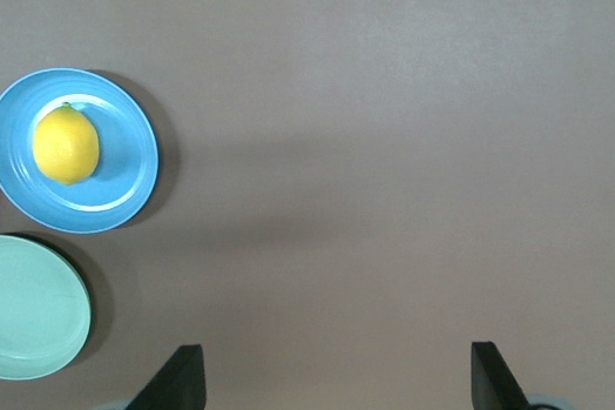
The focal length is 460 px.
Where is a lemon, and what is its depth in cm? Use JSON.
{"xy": [65, 138], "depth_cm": 49.2}
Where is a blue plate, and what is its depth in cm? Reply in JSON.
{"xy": [96, 205], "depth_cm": 56.6}
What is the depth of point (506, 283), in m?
0.60
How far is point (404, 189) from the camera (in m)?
0.58
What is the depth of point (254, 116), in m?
0.56
